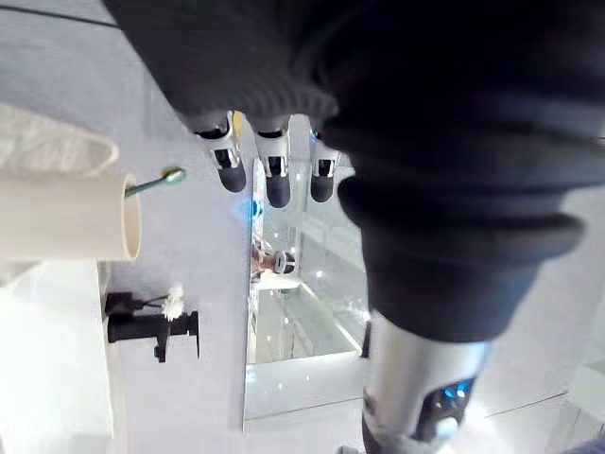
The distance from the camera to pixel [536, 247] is 2.5 inches.
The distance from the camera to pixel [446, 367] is 3.1 inches.
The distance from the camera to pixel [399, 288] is 3.0 inches.
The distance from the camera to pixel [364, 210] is 3.0 inches.
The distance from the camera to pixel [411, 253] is 2.7 inches.
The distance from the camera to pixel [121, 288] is 25.5 inches.
